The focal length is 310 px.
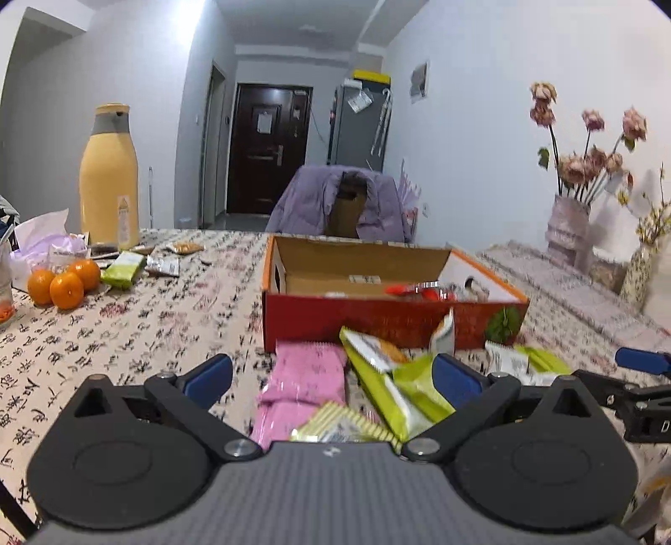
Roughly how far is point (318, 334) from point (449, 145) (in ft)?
5.960

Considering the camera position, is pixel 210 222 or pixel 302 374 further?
pixel 210 222

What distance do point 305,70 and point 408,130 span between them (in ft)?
8.984

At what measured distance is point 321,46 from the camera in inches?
140.73

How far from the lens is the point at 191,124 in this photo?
102.35 inches

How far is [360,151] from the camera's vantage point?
119.17 inches

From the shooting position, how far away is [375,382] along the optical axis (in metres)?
0.244

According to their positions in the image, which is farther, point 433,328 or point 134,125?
point 134,125

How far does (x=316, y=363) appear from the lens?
0.277m

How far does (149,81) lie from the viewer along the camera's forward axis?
203.6cm

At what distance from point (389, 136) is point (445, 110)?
121.5 cm

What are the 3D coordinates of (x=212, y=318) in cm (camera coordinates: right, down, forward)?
(-14.8, 4.8, 36.5)

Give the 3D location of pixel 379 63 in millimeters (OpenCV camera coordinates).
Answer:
(571, -2671, 3169)

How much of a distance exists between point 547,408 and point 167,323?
0.373 metres

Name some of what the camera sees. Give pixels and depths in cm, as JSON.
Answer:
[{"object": "tall yellow bottle", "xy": [110, 178], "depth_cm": 47.3}, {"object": "yellow-green packet", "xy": [390, 384], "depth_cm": 23.0}, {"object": "pink packet", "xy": [304, 377], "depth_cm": 25.4}, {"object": "patterned tablecloth", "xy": [139, 331], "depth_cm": 30.8}, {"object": "green packet", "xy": [123, 269], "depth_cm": 40.8}, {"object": "red cardboard box", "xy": [378, 323], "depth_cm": 31.6}]

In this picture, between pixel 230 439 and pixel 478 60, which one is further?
pixel 478 60

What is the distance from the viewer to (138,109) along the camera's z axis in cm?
211.6

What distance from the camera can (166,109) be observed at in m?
2.181
